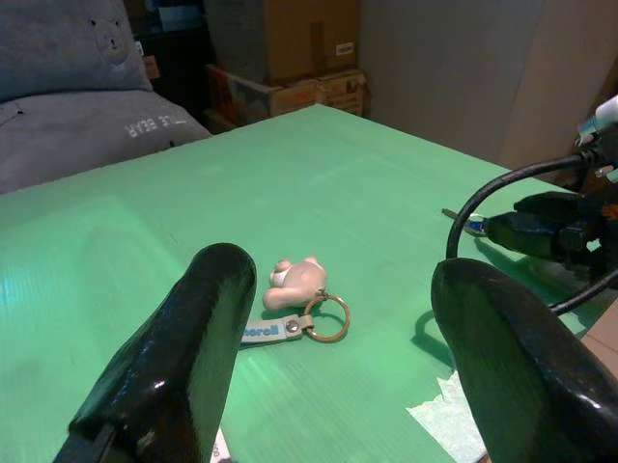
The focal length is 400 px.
**Question:** Which is nearer to us in this shot, pixel 54,133 or pixel 38,429?
**Answer:** Pixel 38,429

**Question:** Distance of pixel 62,351 from the lens? Use mm.
**Answer:** 234 mm

**Question:** Which is closer: pixel 294,155, pixel 288,445?
**Answer:** Pixel 288,445

**Question:** Measure the straight-line distance from pixel 288,445 to pixel 281,172. Use mm.
**Answer:** 282 mm

**Question:** How far is pixel 62,351 away from pixel 38,429? Use mm.
**Answer:** 48 mm

**Question:** Could you estimate how far pixel 281,172 is from the camera? Use mm.
**Answer:** 415 mm

**Question:** What is the direct line distance between pixel 54,133 and pixel 294,155? Use mm.
**Answer:** 420 mm

